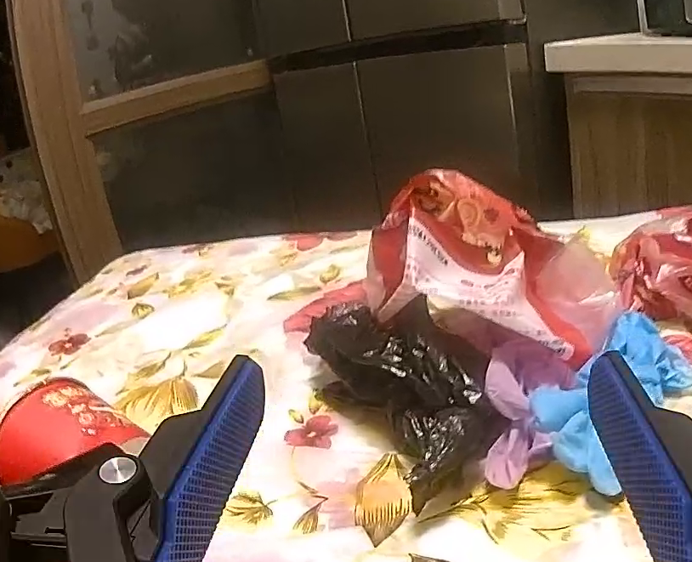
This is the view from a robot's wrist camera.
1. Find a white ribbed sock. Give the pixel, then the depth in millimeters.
not found
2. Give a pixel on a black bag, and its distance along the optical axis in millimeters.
<402, 374>, 237 mm
